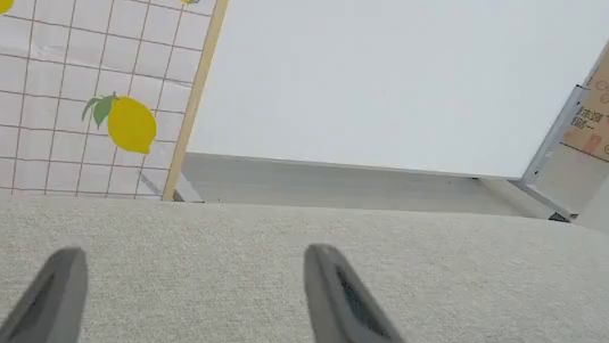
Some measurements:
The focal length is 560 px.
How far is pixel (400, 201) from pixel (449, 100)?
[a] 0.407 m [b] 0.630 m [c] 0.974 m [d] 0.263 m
[d]
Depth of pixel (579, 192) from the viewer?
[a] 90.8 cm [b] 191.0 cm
[b]
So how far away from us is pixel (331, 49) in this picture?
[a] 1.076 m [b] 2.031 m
[a]
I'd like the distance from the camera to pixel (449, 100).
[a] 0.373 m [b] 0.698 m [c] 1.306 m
[c]
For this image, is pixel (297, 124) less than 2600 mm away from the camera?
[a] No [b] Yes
[b]
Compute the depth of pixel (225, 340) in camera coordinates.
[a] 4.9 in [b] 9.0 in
[b]
